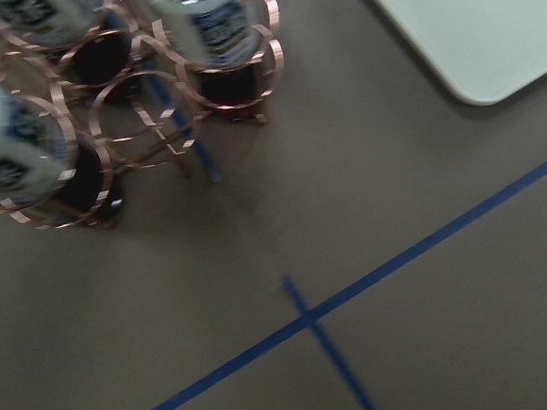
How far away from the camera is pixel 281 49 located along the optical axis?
415 millimetres

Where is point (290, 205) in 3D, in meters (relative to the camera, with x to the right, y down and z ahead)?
(0.016, 0.001, 0.401)

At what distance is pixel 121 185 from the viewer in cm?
41.7

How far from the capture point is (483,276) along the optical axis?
0.38 metres

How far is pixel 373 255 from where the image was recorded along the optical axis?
39.2 centimetres

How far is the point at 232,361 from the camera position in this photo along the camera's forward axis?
1.303 ft

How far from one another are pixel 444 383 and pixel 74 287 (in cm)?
34.6

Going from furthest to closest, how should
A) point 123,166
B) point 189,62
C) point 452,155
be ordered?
1. point 123,166
2. point 452,155
3. point 189,62

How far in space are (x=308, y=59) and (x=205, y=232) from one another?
188 millimetres

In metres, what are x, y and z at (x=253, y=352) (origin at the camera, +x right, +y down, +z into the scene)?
(-0.018, 0.133, 0.396)

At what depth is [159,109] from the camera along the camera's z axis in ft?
1.37

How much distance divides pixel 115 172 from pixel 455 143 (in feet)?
1.03

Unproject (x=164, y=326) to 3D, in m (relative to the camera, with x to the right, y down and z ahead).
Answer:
(-0.100, 0.112, 0.405)

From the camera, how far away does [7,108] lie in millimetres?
265

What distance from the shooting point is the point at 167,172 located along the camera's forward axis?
41.3 cm

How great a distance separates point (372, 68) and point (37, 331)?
1.306 feet

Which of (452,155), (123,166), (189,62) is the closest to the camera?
(189,62)

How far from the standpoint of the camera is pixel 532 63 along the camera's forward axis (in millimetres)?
388

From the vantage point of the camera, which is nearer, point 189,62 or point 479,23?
point 189,62

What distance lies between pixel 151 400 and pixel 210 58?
11.94 inches

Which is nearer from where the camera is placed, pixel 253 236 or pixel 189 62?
pixel 189 62

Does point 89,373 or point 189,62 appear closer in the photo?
point 189,62

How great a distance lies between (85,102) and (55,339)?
22.6cm
